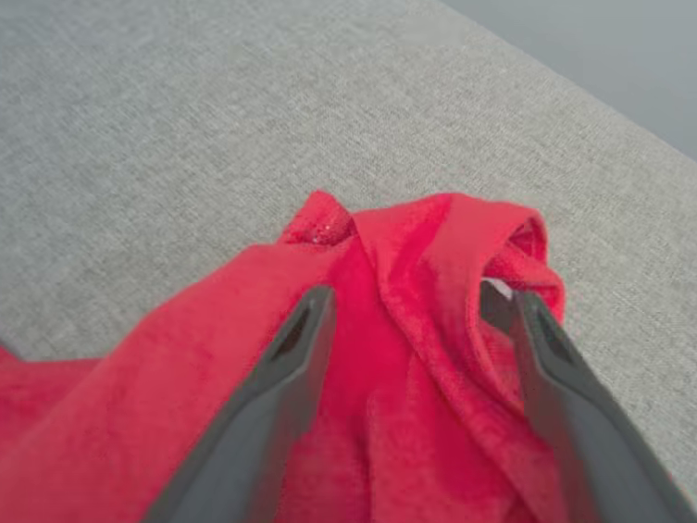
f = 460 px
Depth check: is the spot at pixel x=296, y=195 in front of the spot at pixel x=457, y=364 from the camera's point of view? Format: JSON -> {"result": false}
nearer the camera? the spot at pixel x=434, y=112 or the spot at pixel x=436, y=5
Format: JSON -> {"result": "spot at pixel x=434, y=112"}
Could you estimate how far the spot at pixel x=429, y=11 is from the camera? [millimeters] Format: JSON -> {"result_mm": 224}
